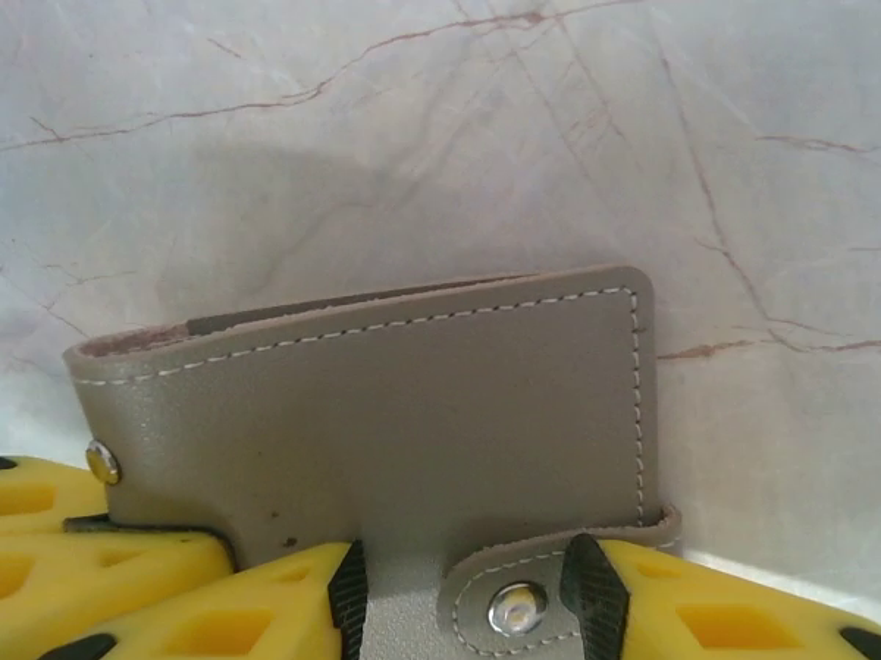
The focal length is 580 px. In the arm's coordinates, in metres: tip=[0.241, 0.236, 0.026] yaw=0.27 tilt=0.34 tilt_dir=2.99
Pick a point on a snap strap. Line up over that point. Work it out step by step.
Snap strap: pixel (516, 606)
Going straight down, the gripper lands at: (472, 571)
Gap right in the image ~ 0.008 m
Gap up in the image ~ -0.005 m
Image right, in the arm's axes = (cos(yaw), sin(yaw)) = (cos(0.27), sin(0.27)) = (0.964, 0.267)
Image up, in the arm's axes = (-sin(yaw), cos(yaw)) = (-0.267, 0.964)
Move = gap right * image right + gap up * image up = 0.008 * (0.964, 0.267) + (-0.005) * (-0.267, 0.964) = (0.009, -0.003) m
Target = tip + move = (0.241, 0.236) + (0.009, -0.003) = (0.250, 0.233) m
Length of the move = sqrt(0.009**2 + (-0.003)**2) = 0.009 m
Lined up before the move (within 0.02 m)? 0.009 < 0.02, so yes
